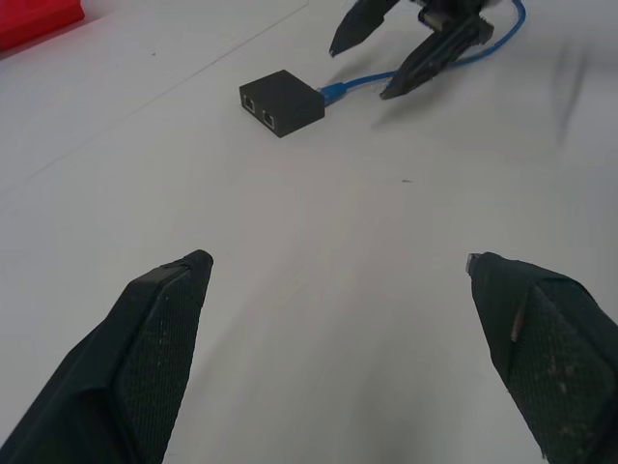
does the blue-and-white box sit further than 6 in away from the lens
Not in the image
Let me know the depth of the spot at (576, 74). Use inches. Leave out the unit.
12.4
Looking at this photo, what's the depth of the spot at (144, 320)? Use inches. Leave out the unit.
2.6
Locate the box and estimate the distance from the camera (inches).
(280, 101), 11.3 in
